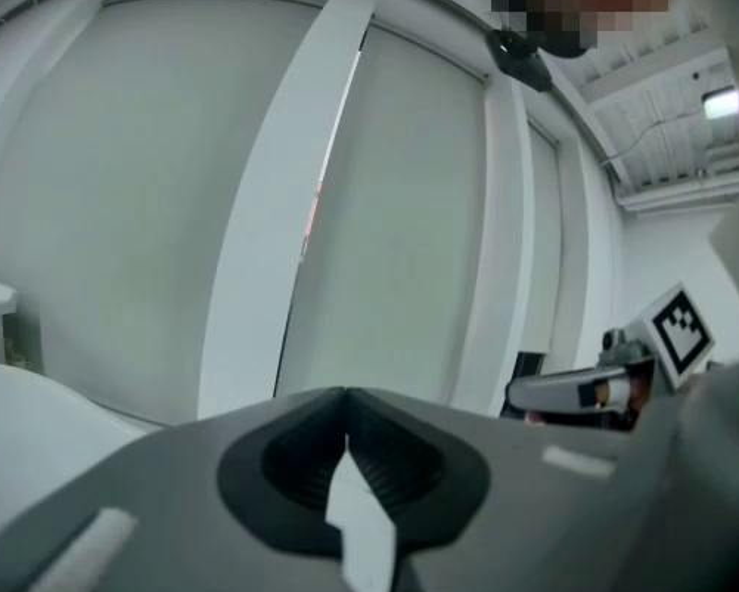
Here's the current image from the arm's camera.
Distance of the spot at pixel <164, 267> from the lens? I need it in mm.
541 mm
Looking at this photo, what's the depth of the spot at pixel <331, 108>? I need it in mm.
558 mm
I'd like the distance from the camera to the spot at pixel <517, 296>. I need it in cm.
93.1 cm
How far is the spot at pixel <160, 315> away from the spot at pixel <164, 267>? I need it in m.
0.161 m
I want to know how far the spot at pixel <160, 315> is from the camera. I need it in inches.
21.6 in
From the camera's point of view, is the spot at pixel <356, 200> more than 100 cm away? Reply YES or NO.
NO
